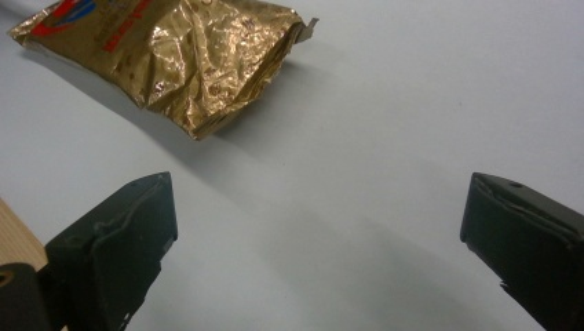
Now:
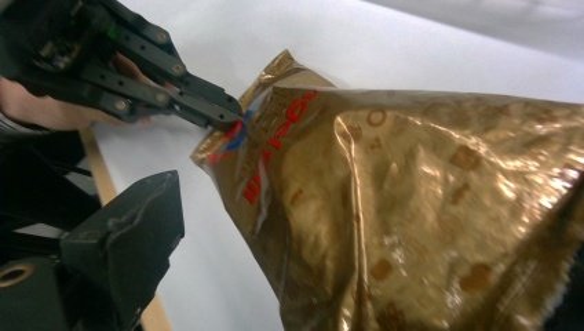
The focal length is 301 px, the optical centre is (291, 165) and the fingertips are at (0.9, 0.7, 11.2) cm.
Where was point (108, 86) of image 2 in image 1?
out of view
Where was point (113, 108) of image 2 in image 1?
out of view
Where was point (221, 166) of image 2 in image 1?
[60, 35]
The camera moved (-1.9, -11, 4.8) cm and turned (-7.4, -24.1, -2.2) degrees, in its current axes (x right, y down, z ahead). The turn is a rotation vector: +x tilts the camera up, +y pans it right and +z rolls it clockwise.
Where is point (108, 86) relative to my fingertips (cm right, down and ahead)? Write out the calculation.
Match in image 1: out of view, so can't triangulate
Estimated depth ~ 16.6 cm
Right of the camera = (x - centre x) * depth / focal length = (108 - 291) * 16.6 / 301 = -10.1 cm
Down from the camera = (y - centre y) * depth / focal length = (86 - 165) * 16.6 / 301 = -4.4 cm
From the fingertips = (right, down, depth) - fingertips = (-10.1, -4.4, 16.6) - (0.9, 0.7, 11.2) = (-11.0, -5.1, 5.4) cm
Would the fingertips close on that exact spot? no
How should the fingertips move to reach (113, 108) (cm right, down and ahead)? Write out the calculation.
Match in image 1: out of view, so can't triangulate
Estimated depth ~ 16.7 cm
Right of the camera = (x - centre x) * depth / focal length = (113 - 291) * 16.7 / 301 = -9.9 cm
Down from the camera = (y - centre y) * depth / focal length = (108 - 165) * 16.7 / 301 = -3.2 cm
From the fingertips = (right, down, depth) - fingertips = (-9.9, -3.2, 16.7) - (0.9, 0.7, 11.2) = (-10.8, -3.9, 5.5) cm
Would the fingertips close on that exact spot? no
